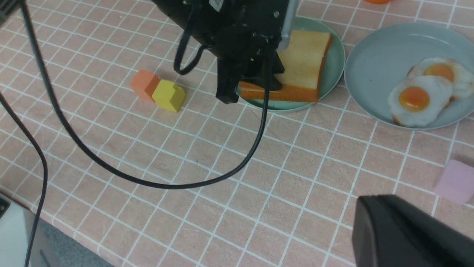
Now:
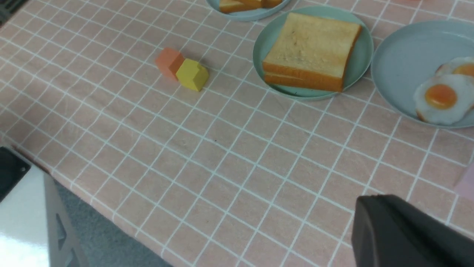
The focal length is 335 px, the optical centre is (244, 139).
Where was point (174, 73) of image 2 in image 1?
[150, 95]
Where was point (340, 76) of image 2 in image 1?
[314, 87]
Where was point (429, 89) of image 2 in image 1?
[402, 92]
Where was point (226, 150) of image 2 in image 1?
[209, 170]
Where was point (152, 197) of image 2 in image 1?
[136, 225]
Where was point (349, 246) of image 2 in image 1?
[337, 257]
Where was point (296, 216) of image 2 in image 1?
[282, 231]
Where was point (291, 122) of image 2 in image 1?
[271, 136]
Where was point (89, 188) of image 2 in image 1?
[72, 221]
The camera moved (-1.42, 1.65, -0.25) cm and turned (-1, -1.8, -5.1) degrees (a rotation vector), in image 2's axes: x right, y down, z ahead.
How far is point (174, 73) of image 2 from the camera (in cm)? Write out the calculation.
Match in image 1: (150, 95)
Lens distortion: small
With the camera's turn undone = (150, 95) rotated by (1, 1.8, 5.1) degrees = (166, 82)
Disparity in y = 82 - 73 = 9 px, too small to triangulate
Depth: about 56.6 cm
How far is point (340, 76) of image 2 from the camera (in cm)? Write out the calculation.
Match in image 1: (314, 87)
Lens distortion: small
With the camera's turn undone = (314, 87) rotated by (1, 1.8, 5.1) degrees = (330, 88)
Disparity in y = 88 - 76 = 12 px
Pixels from centre = 88 - 139 = -51 px
Depth = (focal length * move down - pixels from centre * move ahead) / disparity = (335 * 1.65 - (-51) * (-0.25)) / 12 = (552.75 - 12.75) / 12 = 540 / 12 = 45.0 cm
